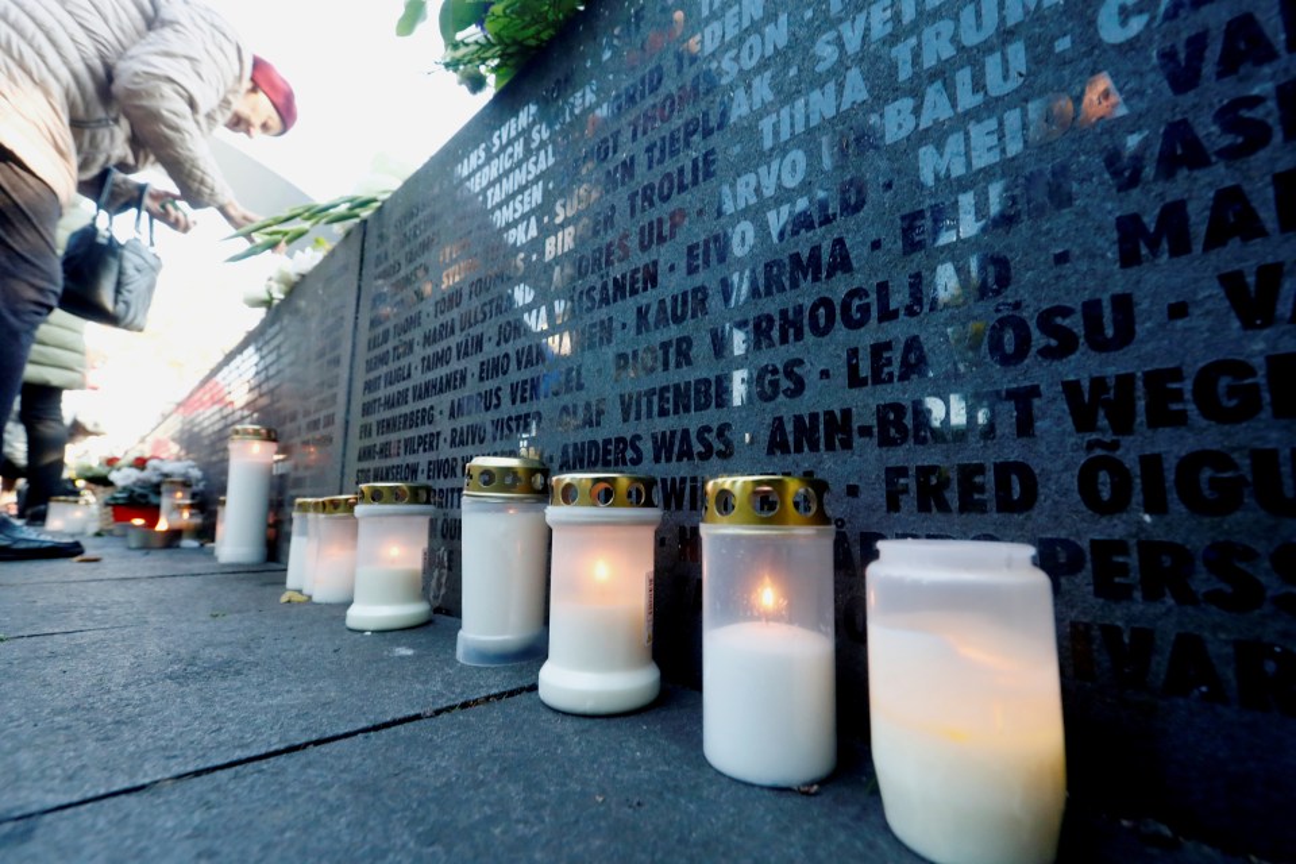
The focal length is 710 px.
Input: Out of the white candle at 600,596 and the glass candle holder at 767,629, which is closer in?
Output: glass candle holder
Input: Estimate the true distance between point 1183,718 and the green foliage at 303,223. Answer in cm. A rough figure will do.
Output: 143
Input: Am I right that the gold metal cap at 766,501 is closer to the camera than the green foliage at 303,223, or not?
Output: yes
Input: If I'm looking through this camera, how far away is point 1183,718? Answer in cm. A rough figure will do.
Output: 38
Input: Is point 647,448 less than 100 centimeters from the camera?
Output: yes
